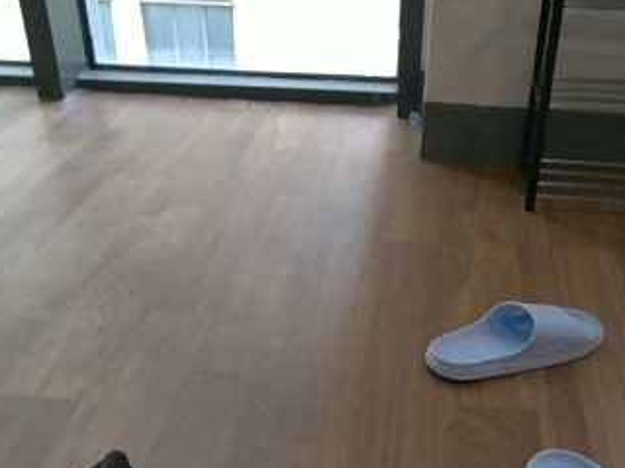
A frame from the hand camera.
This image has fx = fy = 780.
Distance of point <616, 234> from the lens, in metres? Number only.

1.224

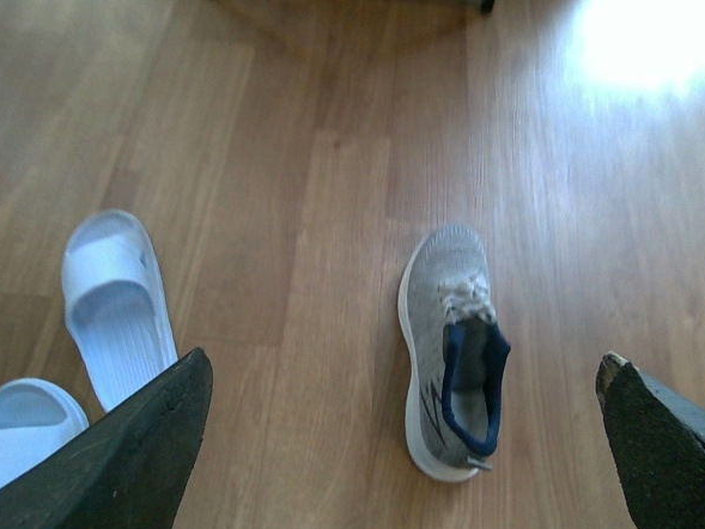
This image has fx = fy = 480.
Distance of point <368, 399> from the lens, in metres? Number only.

0.487

